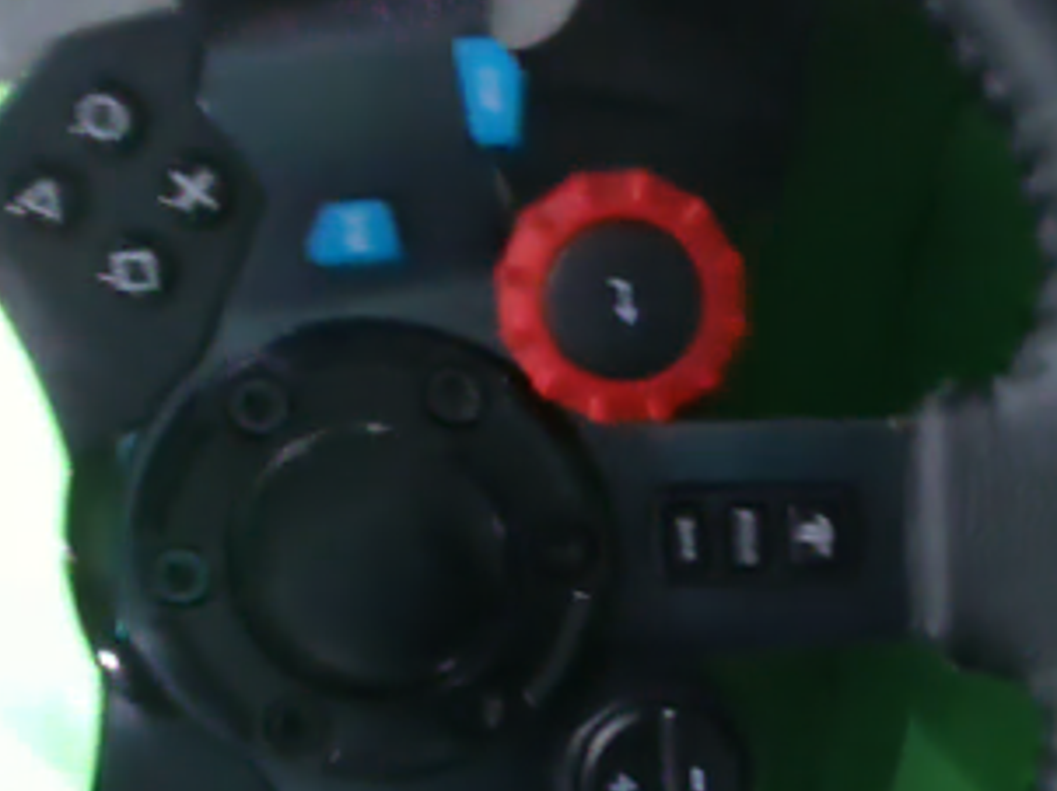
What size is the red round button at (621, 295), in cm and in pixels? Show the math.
Actual span ≈ 3.4 cm
Edges: (614, 174), (629, 419)
Span in the image = √((629 − 614)² + (419 − 174)²) = 245 px
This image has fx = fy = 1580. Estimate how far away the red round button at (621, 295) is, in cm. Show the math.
Distance from the camera = focal length × actual span ÷ span in the image = 1580 × 3.4 ÷ 245 = 21.9 cm
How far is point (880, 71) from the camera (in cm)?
30.5
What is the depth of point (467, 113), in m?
0.220
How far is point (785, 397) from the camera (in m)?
0.312
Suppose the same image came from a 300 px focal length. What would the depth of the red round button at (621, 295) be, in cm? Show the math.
Distance from the camera = focal length × actual span ÷ span in the image = 300 × 3.4 ÷ 245 = 4.2 cm
